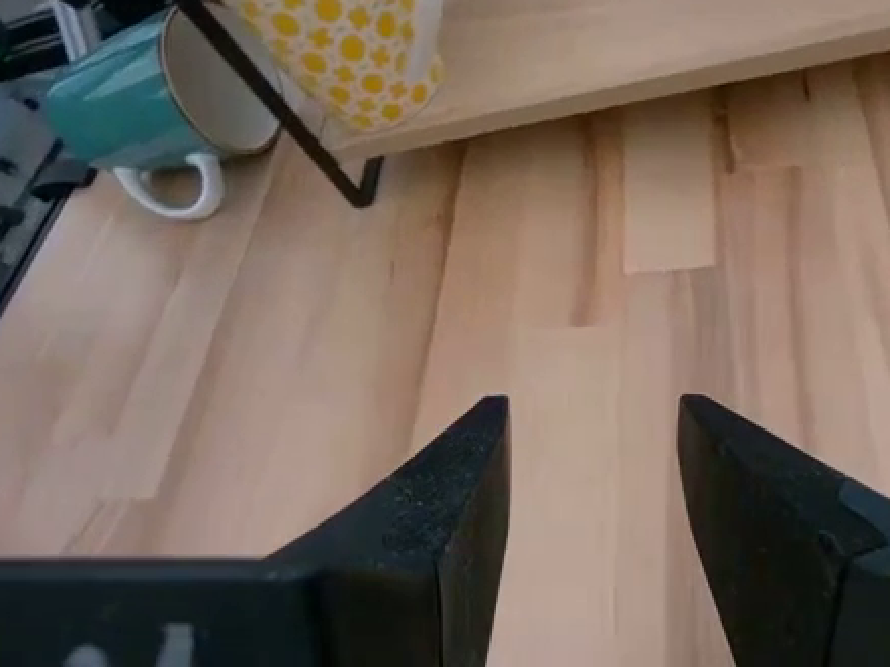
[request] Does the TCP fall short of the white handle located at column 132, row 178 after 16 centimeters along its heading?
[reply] yes
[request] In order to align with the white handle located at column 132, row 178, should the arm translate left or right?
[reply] The answer is left.
